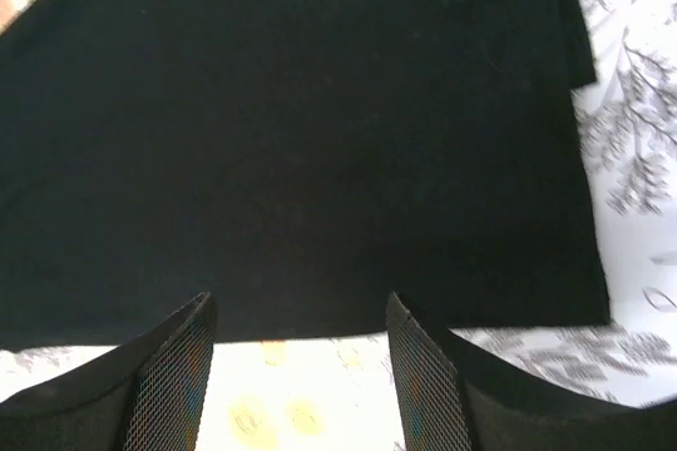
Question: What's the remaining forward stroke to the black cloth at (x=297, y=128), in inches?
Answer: 4 inches

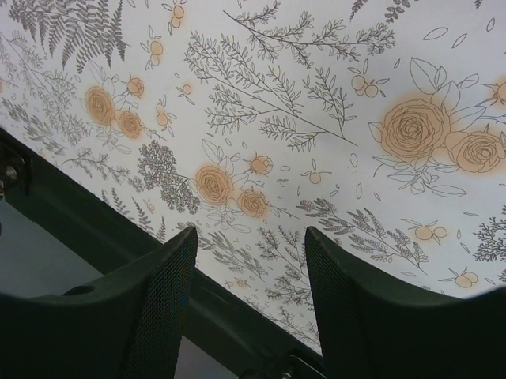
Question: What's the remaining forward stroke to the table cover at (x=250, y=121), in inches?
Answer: 5 inches

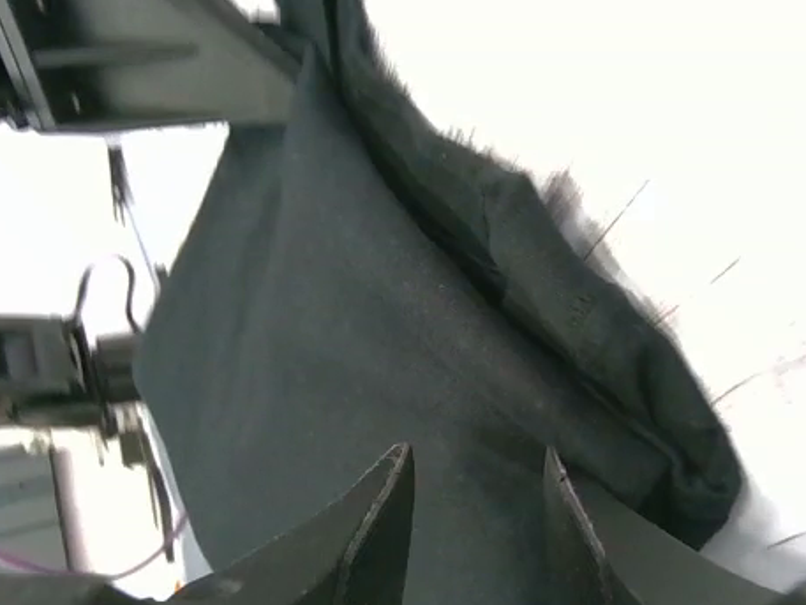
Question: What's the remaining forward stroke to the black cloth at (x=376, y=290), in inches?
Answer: 2 inches

